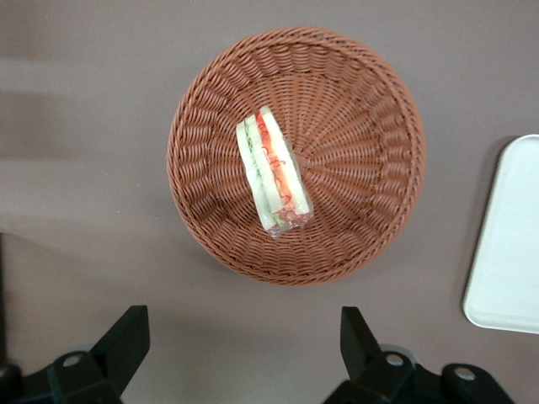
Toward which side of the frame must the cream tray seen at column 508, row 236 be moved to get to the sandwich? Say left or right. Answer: left
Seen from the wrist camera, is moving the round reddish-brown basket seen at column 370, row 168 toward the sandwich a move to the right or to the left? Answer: left
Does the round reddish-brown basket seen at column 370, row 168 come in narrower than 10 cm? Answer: no
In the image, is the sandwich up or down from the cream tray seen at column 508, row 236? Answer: up
